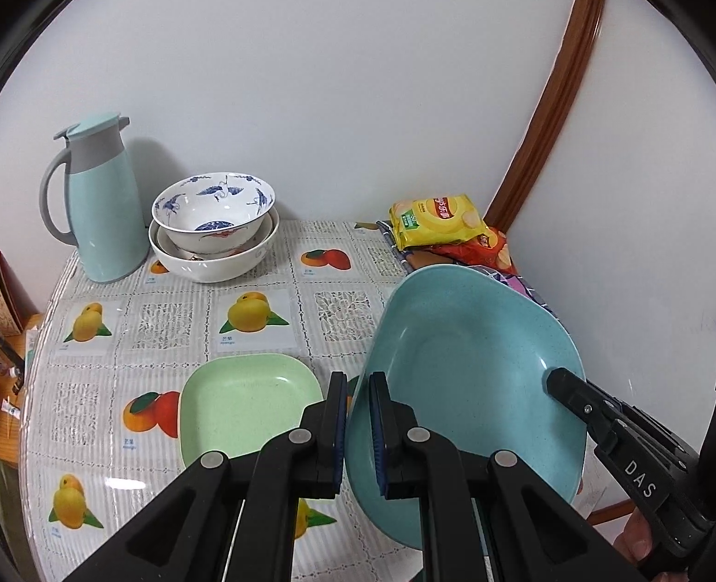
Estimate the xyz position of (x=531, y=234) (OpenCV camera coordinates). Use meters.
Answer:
(0.453, -0.154, 0.637)

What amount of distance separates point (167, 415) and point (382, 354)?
0.819 ft

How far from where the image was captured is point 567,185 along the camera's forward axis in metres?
0.511

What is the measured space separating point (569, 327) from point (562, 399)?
561 millimetres

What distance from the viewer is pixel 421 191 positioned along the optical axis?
602 mm

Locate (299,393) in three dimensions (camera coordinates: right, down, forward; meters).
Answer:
(-0.060, 0.103, 0.270)

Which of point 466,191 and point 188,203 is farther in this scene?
point 466,191

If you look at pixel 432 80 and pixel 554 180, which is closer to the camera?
pixel 432 80

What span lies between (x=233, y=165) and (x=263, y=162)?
5.4 cm

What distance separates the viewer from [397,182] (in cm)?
56.6

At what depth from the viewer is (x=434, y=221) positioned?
505 mm

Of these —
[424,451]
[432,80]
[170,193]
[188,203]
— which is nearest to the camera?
[424,451]

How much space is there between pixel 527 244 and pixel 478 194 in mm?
185

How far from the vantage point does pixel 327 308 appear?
391mm

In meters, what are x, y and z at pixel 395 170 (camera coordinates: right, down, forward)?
(0.077, -0.247, 0.544)

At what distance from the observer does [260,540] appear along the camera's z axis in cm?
3.6

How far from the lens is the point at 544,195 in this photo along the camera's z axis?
58.0 centimetres

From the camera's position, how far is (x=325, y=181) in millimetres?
511

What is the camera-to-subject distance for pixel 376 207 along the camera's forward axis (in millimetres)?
594

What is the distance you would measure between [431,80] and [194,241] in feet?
1.600

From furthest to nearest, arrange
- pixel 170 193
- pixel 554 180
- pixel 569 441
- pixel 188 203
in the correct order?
pixel 554 180 → pixel 188 203 → pixel 170 193 → pixel 569 441

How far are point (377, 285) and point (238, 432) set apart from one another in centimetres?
30.2

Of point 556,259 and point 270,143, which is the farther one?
point 556,259
